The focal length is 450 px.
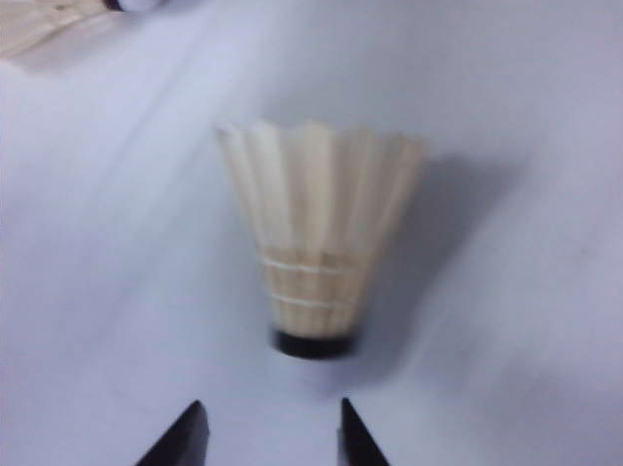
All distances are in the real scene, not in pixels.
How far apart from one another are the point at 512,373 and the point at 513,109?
8.9 centimetres

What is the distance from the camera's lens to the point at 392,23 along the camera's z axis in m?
0.171

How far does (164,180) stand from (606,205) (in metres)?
0.158

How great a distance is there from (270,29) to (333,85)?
0.037 meters

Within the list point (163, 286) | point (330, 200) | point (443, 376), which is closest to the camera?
point (330, 200)

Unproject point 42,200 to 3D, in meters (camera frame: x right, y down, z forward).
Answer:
(-0.112, -0.013, 0.189)

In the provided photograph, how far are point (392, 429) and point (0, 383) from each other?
0.153 metres

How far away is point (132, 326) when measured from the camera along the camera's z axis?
172mm

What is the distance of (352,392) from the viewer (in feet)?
0.500

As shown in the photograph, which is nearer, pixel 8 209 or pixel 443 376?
pixel 443 376

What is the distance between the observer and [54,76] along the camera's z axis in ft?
0.650

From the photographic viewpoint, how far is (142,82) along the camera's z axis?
0.620ft

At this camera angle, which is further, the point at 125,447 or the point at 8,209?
the point at 8,209

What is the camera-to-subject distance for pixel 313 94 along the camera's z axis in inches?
6.81

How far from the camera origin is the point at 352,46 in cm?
17.3

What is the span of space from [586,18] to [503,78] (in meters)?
0.035

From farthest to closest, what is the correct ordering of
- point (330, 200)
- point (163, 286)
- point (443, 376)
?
1. point (163, 286)
2. point (443, 376)
3. point (330, 200)

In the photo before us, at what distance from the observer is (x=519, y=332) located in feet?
0.475

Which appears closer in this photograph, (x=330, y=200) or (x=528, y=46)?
(x=330, y=200)

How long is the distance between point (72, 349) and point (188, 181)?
0.258ft

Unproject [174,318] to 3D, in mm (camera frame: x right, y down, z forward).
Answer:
(-51, 32, 170)

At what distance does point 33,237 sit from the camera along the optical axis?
7.37 inches

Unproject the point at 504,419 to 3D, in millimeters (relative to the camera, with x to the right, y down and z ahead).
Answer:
(61, 59, 142)
